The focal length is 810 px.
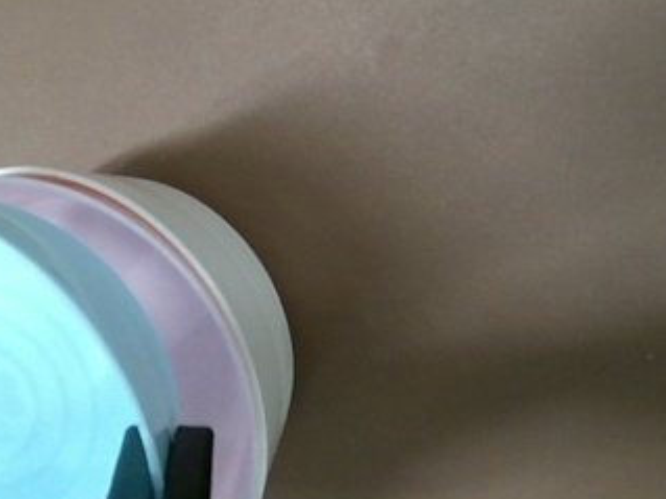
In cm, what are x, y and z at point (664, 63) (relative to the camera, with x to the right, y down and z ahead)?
(7.0, -4.0, 18.0)

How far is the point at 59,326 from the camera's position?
0.166m

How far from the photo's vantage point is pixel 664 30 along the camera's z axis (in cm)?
17.8

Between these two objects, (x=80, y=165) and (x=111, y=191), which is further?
(x=80, y=165)

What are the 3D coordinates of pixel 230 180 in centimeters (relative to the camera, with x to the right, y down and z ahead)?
(-2.9, -1.9, 22.2)

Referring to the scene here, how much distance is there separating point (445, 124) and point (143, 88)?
0.086 meters

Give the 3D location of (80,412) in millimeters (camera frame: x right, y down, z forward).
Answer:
(-54, 35, 171)

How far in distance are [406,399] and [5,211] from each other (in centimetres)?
12.1

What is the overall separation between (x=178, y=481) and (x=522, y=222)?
0.104 meters

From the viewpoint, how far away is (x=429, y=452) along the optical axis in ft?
0.728

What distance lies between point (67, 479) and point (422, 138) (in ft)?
0.375

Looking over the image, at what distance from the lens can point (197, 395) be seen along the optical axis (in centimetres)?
17.0

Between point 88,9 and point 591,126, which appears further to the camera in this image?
point 88,9

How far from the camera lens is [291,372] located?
220 millimetres

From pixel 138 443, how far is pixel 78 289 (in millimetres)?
35

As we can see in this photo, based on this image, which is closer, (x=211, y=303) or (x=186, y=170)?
(x=211, y=303)

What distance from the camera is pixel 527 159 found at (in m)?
0.194

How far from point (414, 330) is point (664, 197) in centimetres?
6.7

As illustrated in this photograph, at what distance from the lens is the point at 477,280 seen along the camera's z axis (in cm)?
20.6

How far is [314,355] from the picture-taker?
0.742 ft

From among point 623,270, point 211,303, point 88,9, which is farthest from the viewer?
point 88,9

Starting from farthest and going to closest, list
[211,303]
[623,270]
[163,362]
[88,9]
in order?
[88,9] → [623,270] → [211,303] → [163,362]

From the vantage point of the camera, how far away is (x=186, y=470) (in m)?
0.141
